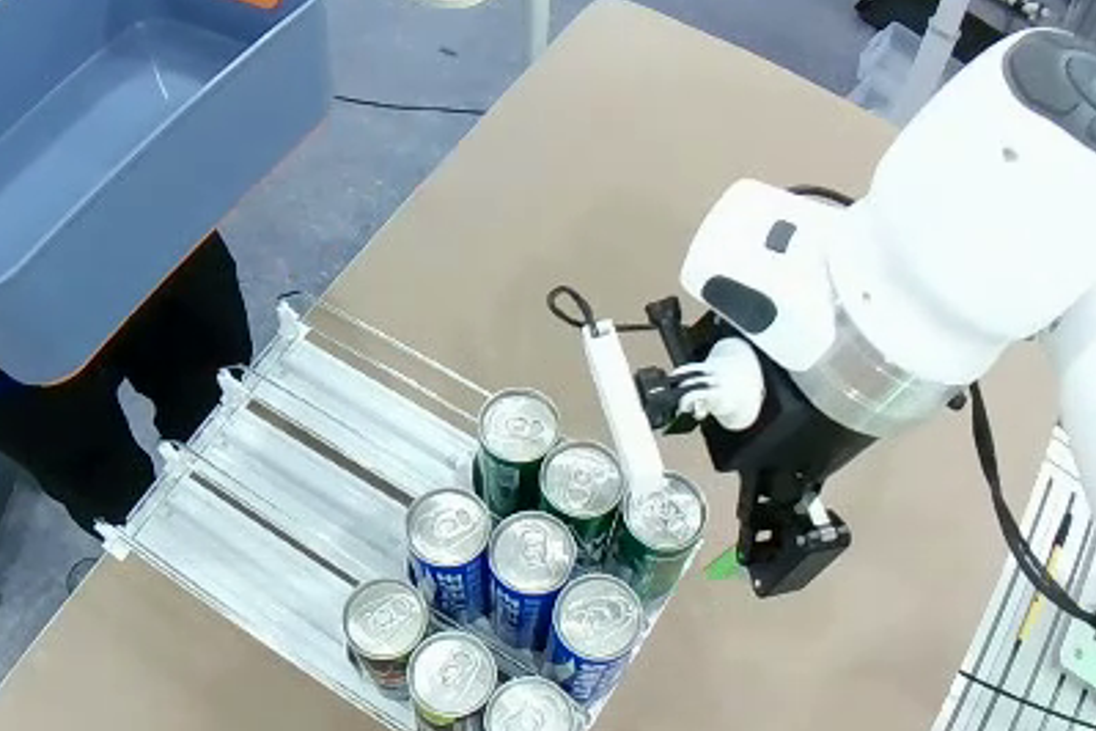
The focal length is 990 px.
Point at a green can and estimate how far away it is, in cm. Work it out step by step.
Pixel: (655, 540)
Opposite edges: (622, 517), (690, 554)
Size in pixels = √((690 − 622)² + (554 − 517)²) = 77 px
True size ≈ 4.7 cm
Distance from the camera = focal length × true size / size in pixels = 990 × 4.7 / 77 = 60.4 cm
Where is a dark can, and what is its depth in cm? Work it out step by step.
Pixel: (534, 545)
Opposite edges: (489, 567), (560, 590)
Size in pixels = √((560 − 489)² + (590 − 567)²) = 75 px
True size ≈ 4.3 cm
Distance from the camera = focal length × true size / size in pixels = 990 × 4.3 / 75 = 56.8 cm
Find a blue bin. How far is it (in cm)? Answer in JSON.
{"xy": [81, 133], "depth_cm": 58.3}
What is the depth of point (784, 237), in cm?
37.6
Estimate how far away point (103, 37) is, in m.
0.596
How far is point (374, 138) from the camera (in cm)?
208.6
